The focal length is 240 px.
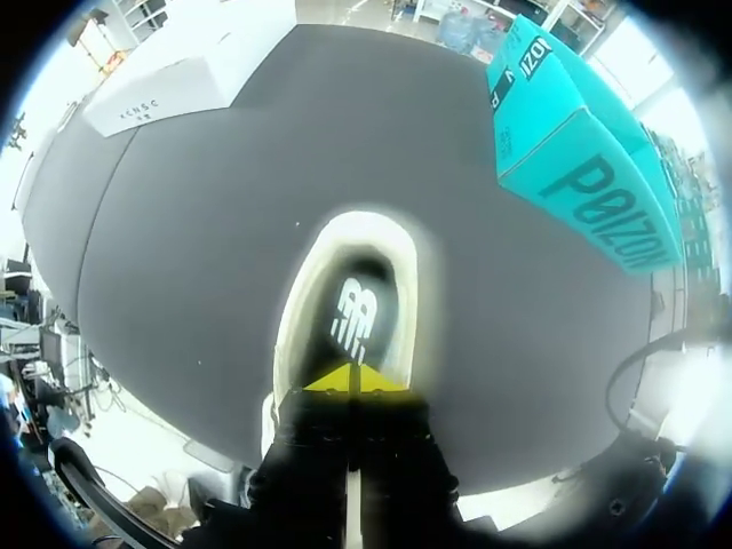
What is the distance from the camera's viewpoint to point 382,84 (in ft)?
0.811

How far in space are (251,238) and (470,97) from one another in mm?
355

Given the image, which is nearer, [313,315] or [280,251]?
[313,315]

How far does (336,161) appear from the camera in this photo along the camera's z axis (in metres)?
0.229

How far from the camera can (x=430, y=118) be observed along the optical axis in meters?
0.243

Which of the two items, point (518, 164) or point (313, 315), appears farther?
point (518, 164)

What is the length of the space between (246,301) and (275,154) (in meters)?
0.156

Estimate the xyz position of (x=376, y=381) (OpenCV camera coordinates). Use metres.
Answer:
(0.007, 0.043, 0.094)

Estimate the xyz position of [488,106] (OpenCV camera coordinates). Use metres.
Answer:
(0.195, -0.255, 0.255)

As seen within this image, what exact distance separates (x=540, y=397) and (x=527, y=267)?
169 millimetres

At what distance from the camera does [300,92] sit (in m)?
0.239

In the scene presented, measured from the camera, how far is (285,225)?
219mm

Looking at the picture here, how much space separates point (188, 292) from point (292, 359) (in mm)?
162

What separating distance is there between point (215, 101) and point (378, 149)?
0.769ft

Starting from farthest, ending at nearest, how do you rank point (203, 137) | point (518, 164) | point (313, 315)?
point (203, 137), point (518, 164), point (313, 315)

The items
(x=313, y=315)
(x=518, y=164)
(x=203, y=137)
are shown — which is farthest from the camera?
(x=203, y=137)

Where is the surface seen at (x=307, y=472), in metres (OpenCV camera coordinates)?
(-0.015, 0.055, 0.050)

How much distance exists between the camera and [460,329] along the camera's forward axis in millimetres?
217

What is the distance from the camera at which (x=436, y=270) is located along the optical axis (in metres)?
0.222

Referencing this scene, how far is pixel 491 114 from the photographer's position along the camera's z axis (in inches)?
9.96

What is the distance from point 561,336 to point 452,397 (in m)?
0.172

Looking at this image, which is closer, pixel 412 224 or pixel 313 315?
pixel 313 315

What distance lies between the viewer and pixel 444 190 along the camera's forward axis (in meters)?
0.232
